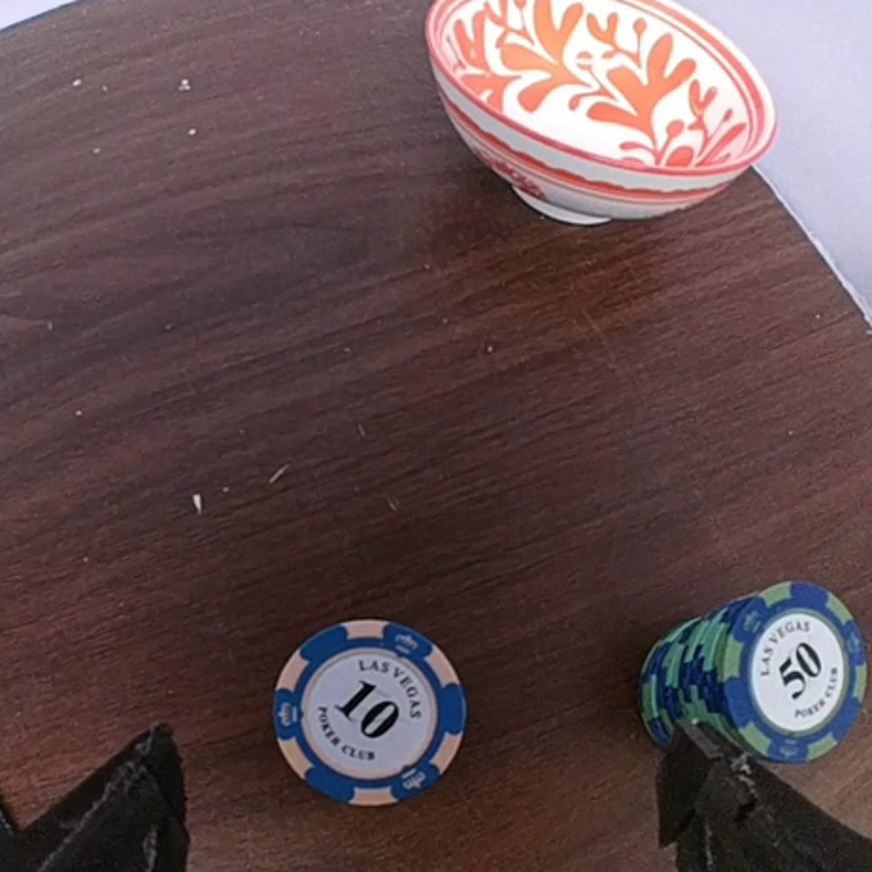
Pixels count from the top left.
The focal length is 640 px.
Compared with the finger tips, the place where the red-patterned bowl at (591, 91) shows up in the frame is higher.
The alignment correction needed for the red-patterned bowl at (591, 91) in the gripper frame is 6 centimetres to the right and 12 centimetres up.
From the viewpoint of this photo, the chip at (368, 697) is 13 centimetres away.
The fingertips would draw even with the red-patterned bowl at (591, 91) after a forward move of 19 centimetres.
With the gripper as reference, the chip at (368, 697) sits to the left.
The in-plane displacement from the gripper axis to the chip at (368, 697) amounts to 1 centimetre to the left and 2 centimetres down.
